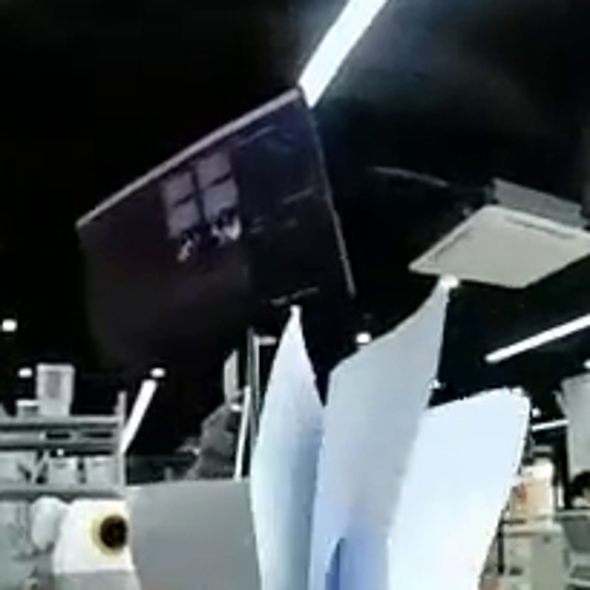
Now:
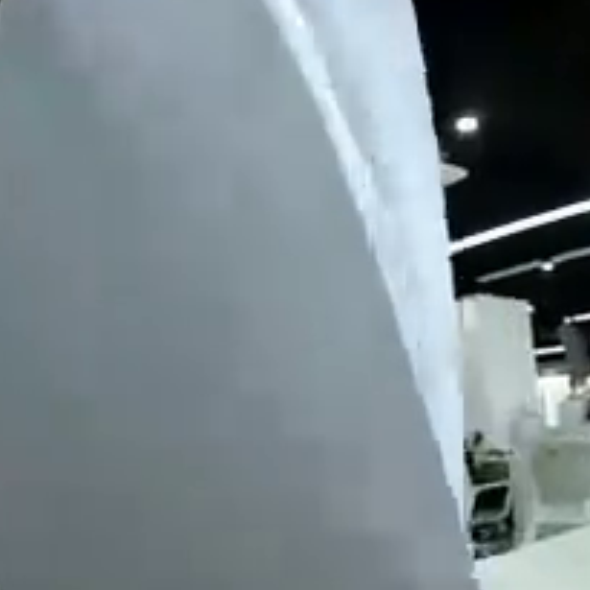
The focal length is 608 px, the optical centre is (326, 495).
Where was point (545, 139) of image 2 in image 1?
out of view
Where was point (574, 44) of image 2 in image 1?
out of view
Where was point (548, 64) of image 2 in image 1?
out of view
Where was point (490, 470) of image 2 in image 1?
out of view
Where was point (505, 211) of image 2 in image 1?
out of view
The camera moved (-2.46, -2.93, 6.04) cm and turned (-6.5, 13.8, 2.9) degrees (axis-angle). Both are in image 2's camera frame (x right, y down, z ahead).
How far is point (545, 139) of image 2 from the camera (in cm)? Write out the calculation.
Same point in image 1: out of view, so can't triangulate
Estimated depth ≈ 312.4 cm
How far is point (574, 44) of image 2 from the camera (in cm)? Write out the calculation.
Same point in image 1: out of view, so can't triangulate
Estimated depth ≈ 219.0 cm
